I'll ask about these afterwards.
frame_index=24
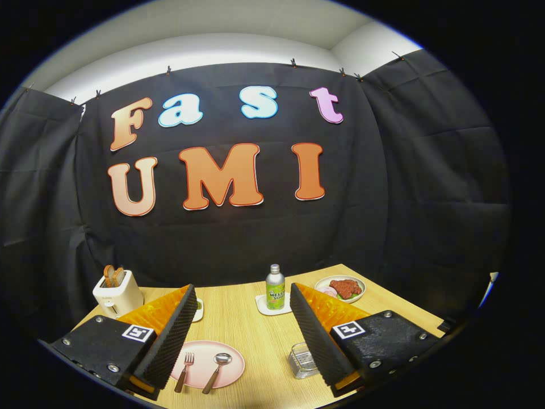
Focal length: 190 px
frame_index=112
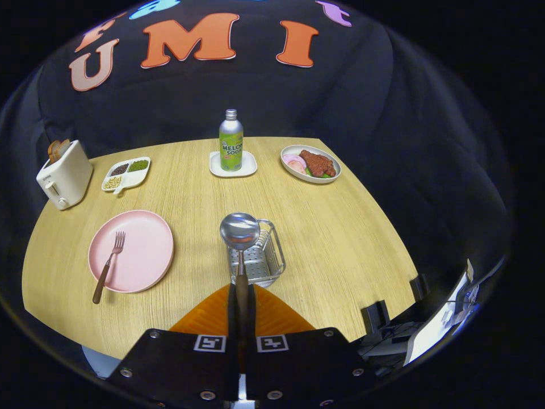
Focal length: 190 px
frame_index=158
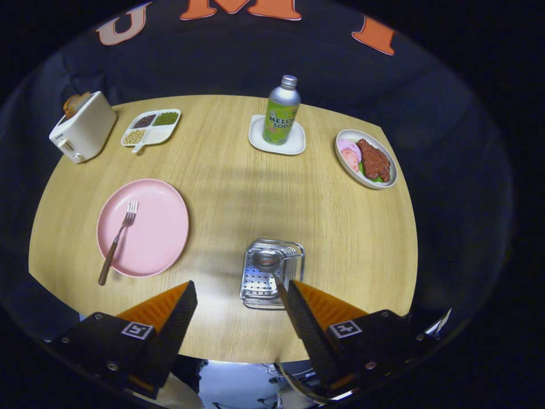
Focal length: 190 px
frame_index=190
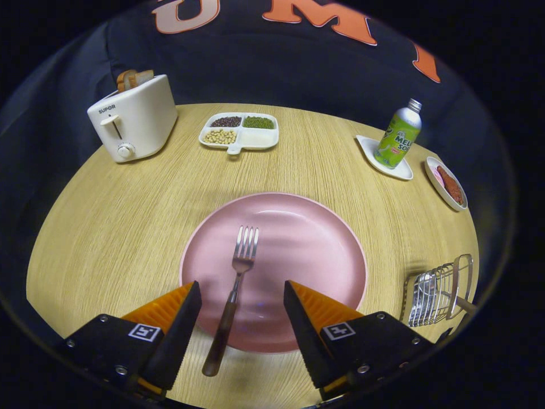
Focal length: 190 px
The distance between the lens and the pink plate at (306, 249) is 8.1 inches.
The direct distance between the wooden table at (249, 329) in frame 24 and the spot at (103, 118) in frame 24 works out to 50.7 inches.
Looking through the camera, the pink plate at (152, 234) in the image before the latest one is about 10.9 inches away.
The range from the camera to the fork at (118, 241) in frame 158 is 9.2 inches.
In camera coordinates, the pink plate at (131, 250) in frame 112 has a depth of 10.7 inches.
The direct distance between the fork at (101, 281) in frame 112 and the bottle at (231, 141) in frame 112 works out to 16.9 inches.
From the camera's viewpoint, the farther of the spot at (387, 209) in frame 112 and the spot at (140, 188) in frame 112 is the spot at (387, 209) in frame 112.
